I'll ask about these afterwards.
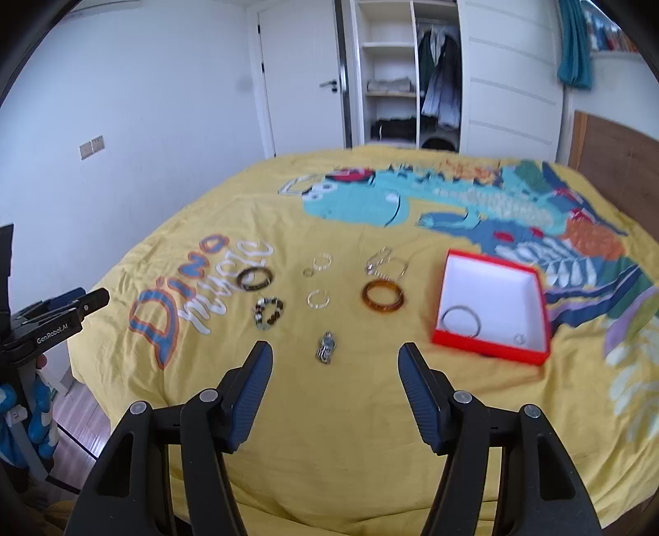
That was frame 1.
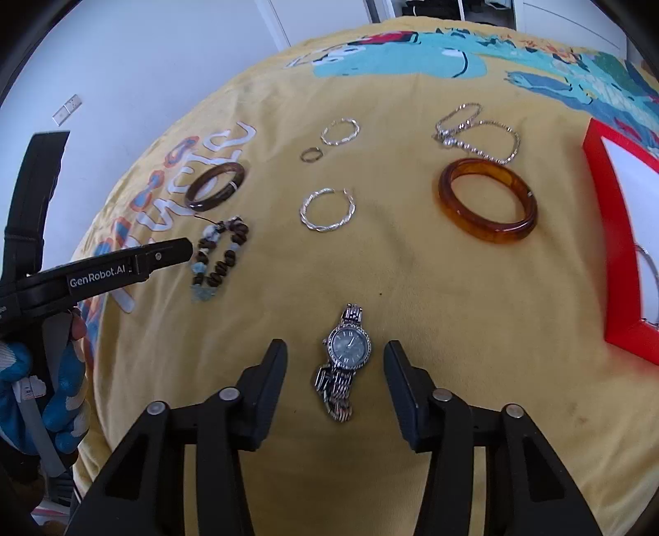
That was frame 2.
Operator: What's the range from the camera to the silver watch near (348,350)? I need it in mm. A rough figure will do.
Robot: 124 mm
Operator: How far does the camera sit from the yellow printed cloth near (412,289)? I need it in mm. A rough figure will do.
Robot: 131 mm
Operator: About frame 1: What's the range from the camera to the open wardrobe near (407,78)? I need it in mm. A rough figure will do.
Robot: 1355 mm
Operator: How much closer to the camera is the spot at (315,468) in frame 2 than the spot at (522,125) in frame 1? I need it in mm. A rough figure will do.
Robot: 958 mm
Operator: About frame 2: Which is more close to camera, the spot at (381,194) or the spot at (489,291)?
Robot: the spot at (489,291)
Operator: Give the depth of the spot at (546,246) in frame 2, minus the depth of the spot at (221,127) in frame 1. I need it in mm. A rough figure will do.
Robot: -1596 mm
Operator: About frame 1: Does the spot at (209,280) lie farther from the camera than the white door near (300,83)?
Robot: no
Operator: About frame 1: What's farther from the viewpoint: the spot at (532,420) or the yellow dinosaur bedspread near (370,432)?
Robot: the yellow dinosaur bedspread near (370,432)
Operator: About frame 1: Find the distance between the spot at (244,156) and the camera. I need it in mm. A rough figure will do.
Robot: 2094 mm
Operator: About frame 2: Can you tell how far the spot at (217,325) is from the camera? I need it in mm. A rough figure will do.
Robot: 151 mm
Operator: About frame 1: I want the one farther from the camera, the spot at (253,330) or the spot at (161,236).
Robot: the spot at (161,236)
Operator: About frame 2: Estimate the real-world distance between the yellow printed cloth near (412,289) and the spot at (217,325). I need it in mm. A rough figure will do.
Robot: 122 mm
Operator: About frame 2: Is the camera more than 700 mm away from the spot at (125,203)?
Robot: no
